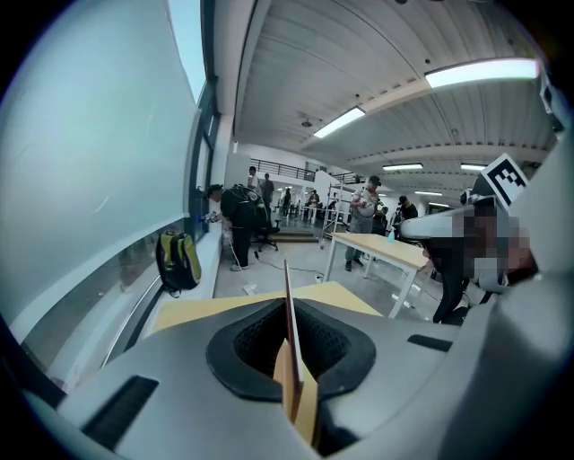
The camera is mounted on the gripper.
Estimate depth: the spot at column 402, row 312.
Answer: 4.0 ft.
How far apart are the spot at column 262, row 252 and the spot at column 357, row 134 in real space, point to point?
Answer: 10.9 ft.
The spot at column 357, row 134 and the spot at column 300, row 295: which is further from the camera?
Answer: The spot at column 357, row 134.
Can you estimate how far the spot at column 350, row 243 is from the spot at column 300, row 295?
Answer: 3.5 ft.
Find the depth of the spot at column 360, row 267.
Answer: 7.9 ft.
